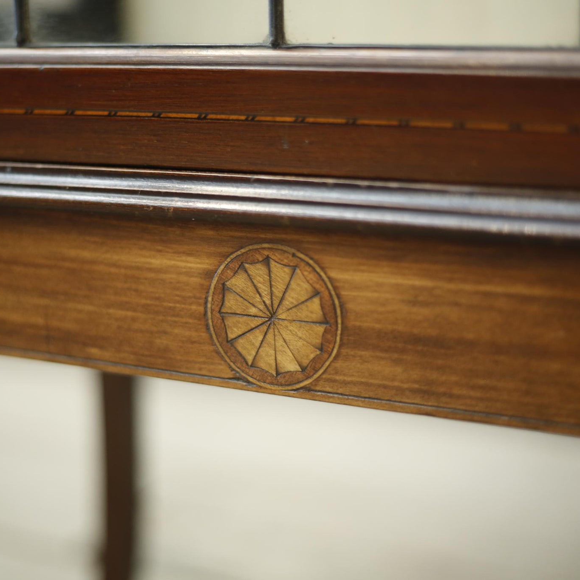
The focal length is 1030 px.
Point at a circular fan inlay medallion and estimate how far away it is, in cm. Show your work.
Pixel: (275, 316)
Edges: (241, 250), (307, 383)
Size in the image = sqrt((307 - 241)**2 + (383 - 250)**2) = 148 px
True size ~ 4.5 cm
Distance from the camera = focal length * true size / size in the image = 1030 * 4.5 / 148 = 31.3 cm
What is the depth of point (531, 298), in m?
0.285
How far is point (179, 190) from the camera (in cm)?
31.2
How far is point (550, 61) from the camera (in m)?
0.281
